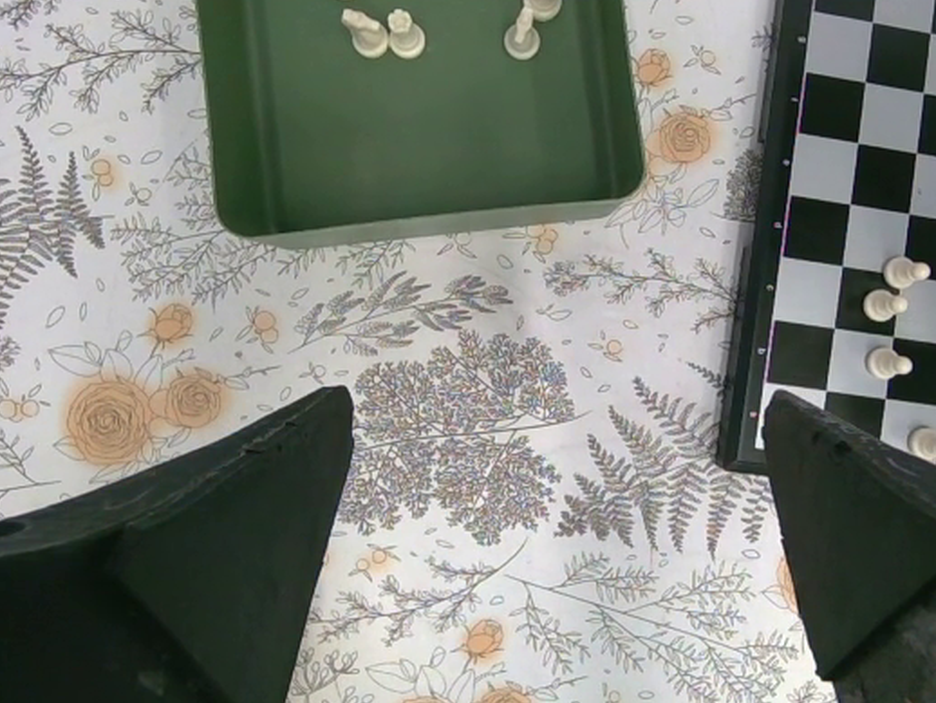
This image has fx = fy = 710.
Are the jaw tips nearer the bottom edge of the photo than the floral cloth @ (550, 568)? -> no
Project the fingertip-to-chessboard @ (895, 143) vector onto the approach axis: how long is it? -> 21.7 centimetres
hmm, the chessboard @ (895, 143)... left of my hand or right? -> right
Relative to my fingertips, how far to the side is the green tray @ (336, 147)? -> left by 11.3 centimetres
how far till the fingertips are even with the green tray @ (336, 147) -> 20.9 centimetres
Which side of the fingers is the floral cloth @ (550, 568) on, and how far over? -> left by 0.5 centimetres
